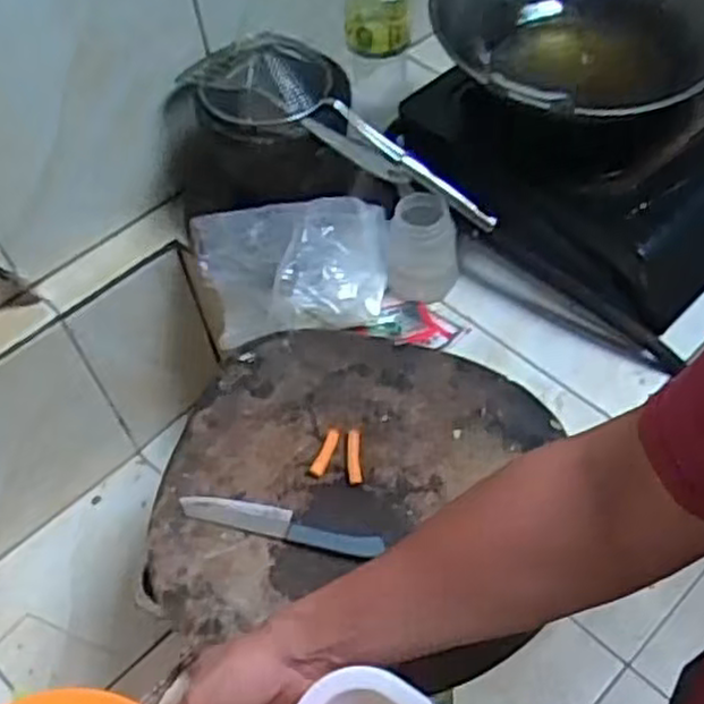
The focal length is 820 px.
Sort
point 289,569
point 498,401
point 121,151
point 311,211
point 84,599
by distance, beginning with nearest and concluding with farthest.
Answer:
point 289,569
point 498,401
point 311,211
point 121,151
point 84,599

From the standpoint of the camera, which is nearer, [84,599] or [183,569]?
[183,569]

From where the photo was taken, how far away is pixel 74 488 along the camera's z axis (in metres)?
1.08

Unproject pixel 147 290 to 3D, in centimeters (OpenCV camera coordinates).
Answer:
(-23.6, -6.9, 99.2)

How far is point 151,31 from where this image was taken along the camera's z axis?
2.961ft

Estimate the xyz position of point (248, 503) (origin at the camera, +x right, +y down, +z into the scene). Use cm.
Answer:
(-8.8, 13.2, 70.6)

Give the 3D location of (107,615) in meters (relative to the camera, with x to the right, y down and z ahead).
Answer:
(-0.308, 0.333, 1.034)

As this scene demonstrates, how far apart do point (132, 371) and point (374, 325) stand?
13.79 inches

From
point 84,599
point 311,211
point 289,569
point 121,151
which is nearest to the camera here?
point 289,569

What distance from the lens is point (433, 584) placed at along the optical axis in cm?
47.7

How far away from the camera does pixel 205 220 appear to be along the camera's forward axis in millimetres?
904

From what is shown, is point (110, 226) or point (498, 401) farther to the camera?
point (110, 226)

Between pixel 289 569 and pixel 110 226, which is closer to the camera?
pixel 289 569

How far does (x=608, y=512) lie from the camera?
16.52 inches

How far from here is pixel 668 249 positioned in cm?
79.5

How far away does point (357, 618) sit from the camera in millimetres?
505

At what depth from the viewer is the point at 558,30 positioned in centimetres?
91.8

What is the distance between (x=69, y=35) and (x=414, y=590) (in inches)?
24.87

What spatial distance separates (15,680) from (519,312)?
718mm

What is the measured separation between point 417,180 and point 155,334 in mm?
398

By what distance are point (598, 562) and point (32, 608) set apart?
811 mm

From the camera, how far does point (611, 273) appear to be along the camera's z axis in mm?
829

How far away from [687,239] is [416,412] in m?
0.33
